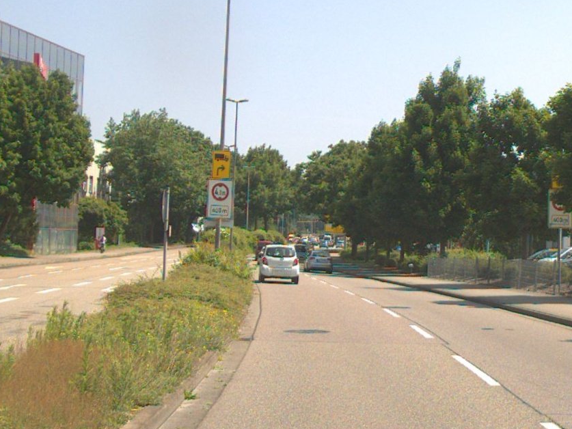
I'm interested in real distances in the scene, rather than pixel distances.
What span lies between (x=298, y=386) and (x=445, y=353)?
4631mm

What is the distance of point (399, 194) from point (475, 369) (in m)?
51.0

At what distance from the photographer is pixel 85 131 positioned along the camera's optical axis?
77751mm

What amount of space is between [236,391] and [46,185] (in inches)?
2544

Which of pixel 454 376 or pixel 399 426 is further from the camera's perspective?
pixel 454 376

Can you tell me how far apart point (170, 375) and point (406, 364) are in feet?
14.8

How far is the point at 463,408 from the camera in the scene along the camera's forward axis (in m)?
10.7

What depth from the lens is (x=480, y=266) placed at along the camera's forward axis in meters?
47.9

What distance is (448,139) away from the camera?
63.4 m

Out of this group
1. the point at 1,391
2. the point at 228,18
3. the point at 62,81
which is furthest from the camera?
the point at 62,81

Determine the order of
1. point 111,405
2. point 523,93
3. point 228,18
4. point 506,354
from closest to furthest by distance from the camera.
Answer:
point 111,405
point 506,354
point 228,18
point 523,93

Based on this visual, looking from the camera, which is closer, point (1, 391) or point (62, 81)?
point (1, 391)

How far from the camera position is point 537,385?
41.1 feet

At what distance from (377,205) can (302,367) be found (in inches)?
2027

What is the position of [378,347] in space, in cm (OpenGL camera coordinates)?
(144, -198, -1714)

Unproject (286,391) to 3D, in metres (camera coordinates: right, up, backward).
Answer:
(0.00, -1.81, -11.89)

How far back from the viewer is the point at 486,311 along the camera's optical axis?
27125 millimetres

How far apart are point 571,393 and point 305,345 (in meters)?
6.19

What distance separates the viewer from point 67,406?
8.07 meters

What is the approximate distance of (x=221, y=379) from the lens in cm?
1288

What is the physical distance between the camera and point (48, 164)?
239ft

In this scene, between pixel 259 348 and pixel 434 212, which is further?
pixel 434 212

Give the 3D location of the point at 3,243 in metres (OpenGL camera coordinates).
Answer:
(-20.14, -2.01, -80.81)
